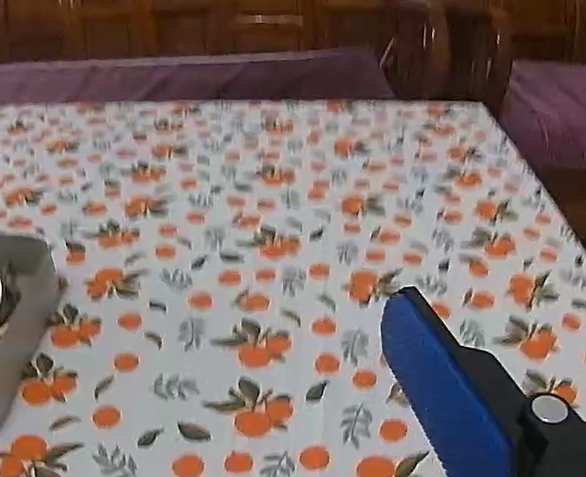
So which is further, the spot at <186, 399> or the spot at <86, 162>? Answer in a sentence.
The spot at <86, 162> is the more distant one.
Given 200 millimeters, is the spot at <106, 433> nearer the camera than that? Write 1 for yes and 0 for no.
0
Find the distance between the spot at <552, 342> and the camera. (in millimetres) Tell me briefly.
449 millimeters or so.
